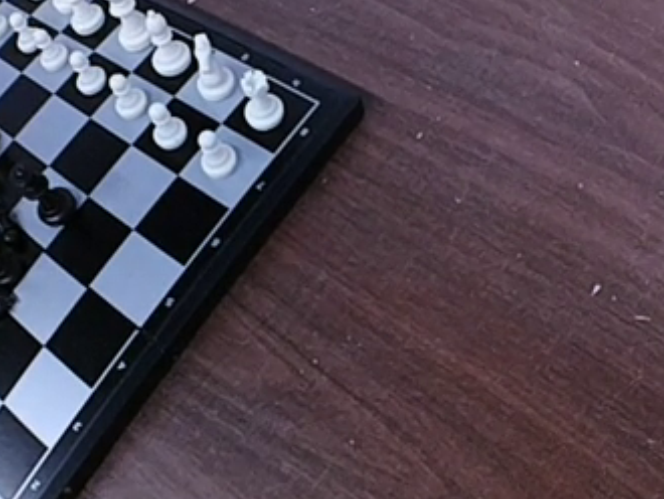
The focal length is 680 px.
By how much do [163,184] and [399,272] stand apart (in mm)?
111

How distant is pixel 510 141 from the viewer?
0.30m

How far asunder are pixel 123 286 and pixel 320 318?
0.09 m

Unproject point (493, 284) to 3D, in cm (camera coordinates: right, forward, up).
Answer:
(6.7, 27.9, -1.5)

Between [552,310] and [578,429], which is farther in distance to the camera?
[552,310]

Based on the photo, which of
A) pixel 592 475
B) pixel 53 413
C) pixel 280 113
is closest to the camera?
pixel 592 475

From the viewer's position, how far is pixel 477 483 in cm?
24.9

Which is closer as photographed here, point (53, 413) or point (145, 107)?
point (53, 413)

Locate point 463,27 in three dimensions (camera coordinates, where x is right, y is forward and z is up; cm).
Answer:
(6.7, 33.4, 11.4)

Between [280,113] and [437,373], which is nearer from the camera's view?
[437,373]

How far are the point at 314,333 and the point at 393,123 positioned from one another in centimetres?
10.6

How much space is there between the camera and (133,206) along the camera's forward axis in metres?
0.30

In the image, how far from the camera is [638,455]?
243 mm

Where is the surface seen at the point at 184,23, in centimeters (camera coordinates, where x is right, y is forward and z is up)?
(-7.8, 33.8, 11.7)

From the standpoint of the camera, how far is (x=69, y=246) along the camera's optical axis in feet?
0.96

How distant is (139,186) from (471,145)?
15.2cm

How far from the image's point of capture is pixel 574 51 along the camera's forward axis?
0.32 meters

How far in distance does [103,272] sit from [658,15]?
309mm

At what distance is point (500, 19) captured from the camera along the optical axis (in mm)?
333

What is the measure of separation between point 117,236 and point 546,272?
186mm

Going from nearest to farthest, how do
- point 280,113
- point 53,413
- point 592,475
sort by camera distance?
point 592,475
point 53,413
point 280,113

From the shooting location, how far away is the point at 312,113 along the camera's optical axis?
0.30m

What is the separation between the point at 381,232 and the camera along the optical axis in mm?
295
